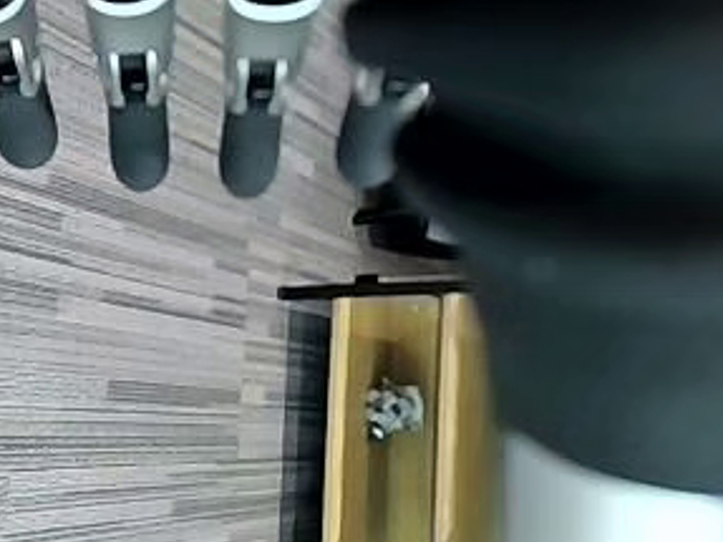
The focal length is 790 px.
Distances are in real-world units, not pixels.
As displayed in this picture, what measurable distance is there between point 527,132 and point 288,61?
0.283ft

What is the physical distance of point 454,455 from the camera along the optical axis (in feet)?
3.64

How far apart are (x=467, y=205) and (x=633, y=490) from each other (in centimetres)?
3.6

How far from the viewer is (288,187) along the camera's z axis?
121.3 centimetres

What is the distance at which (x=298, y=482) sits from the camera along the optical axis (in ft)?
4.08

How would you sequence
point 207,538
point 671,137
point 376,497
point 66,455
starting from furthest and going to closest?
point 376,497, point 207,538, point 66,455, point 671,137

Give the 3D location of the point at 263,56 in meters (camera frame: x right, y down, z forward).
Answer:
(-0.018, -0.038, 0.140)

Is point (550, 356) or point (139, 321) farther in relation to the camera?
point (139, 321)

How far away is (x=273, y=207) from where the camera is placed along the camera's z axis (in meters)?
1.18

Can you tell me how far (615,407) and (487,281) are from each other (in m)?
0.02

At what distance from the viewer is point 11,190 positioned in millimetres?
773

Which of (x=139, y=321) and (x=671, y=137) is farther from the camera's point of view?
(x=139, y=321)

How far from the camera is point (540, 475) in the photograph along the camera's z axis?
0.296 feet

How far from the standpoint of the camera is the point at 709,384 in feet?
0.23

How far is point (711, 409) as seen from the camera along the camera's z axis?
0.07 m

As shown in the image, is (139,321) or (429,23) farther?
(139,321)

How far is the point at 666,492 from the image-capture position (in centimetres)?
8.4

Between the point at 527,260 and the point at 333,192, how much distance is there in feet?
4.21

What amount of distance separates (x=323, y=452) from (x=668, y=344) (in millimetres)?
1278

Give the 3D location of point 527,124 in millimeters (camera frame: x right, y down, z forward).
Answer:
(13, -11, 64)

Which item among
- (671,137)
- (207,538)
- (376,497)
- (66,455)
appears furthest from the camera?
(376,497)

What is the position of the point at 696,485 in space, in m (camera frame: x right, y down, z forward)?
(0.033, 0.021, 0.082)

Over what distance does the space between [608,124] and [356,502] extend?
1.21m
